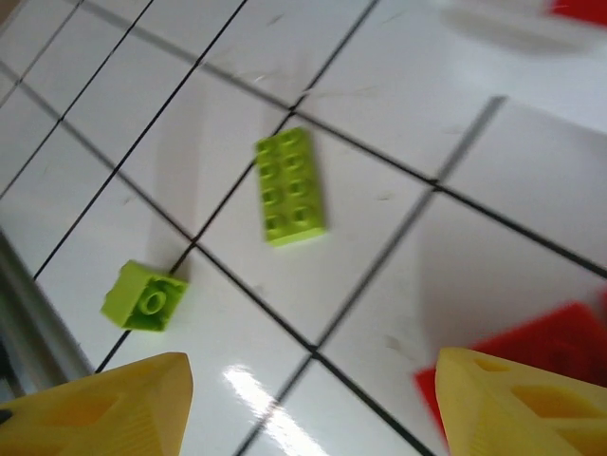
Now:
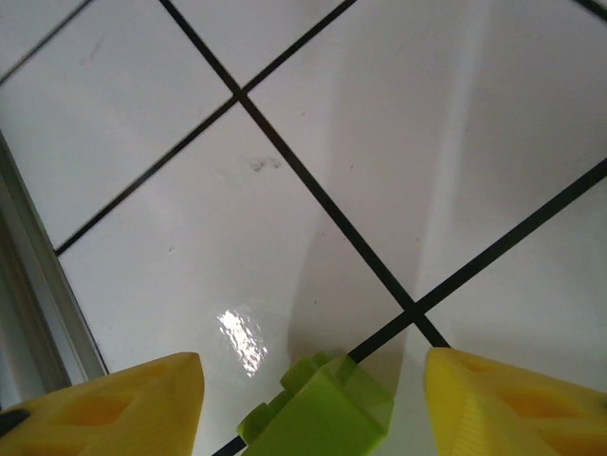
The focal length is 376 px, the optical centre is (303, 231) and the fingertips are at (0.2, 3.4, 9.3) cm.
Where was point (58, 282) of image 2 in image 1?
[42, 306]
